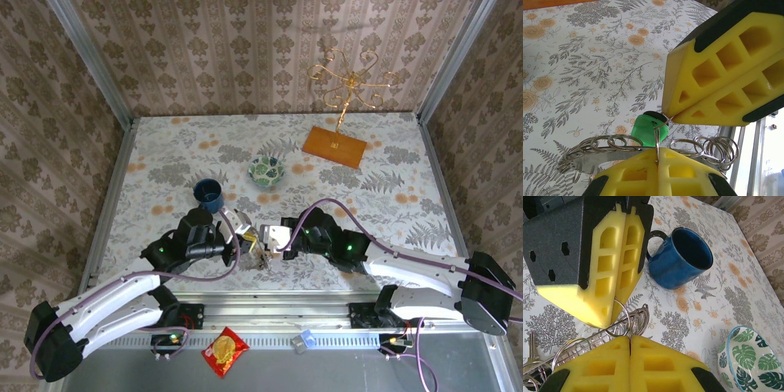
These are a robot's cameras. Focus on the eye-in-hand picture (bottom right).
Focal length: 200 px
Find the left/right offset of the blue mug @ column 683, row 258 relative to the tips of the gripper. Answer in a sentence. The lateral move that lines the hand up with the blue mug @ column 683, row 258 is 3.4 inches right.
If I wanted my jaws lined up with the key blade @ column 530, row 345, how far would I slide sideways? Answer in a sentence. The arm's lateral step to align the jaws with the key blade @ column 530, row 345 is 4.4 inches left.
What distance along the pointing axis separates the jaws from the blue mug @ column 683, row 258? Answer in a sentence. Along where the gripper points, the separation between its tips and the blue mug @ column 683, row 258 is 8.3 inches.
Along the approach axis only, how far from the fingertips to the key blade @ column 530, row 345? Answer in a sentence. To be level with the key blade @ column 530, row 345, the gripper must still advance 3.9 inches.
